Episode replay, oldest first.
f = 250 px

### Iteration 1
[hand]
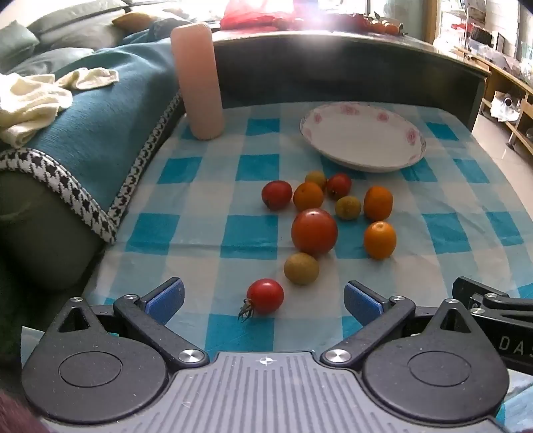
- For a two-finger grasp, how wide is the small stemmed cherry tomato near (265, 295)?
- The small stemmed cherry tomato near (265, 295) measures 3 centimetres across.

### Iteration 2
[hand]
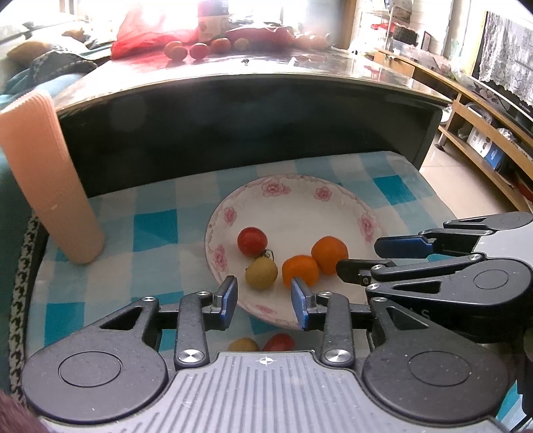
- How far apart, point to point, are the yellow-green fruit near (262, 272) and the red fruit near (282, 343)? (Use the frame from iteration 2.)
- The distance separating the yellow-green fruit near (262, 272) and the red fruit near (282, 343) is roughly 6 centimetres.
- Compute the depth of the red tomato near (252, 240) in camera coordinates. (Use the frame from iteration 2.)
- Looking through the camera, the red tomato near (252, 240) is about 23 centimetres away.
